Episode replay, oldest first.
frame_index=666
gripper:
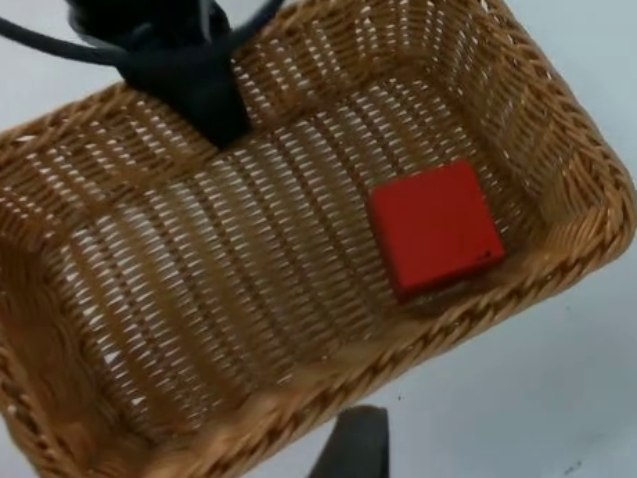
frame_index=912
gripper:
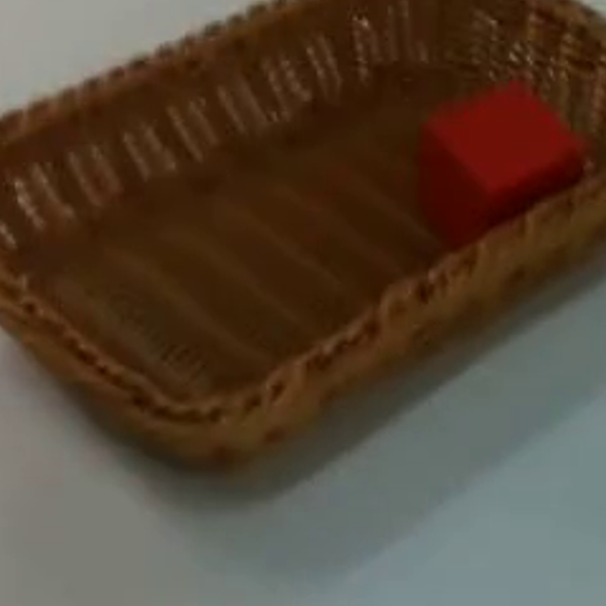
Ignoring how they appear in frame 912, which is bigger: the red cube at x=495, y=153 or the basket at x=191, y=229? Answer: the basket
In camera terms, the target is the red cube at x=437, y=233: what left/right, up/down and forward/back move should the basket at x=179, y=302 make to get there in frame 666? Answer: 14.5 centimetres to the right; 3.9 centimetres up; 4.2 centimetres back
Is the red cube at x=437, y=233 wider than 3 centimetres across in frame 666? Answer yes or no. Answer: yes
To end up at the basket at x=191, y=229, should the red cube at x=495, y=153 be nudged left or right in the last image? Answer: left
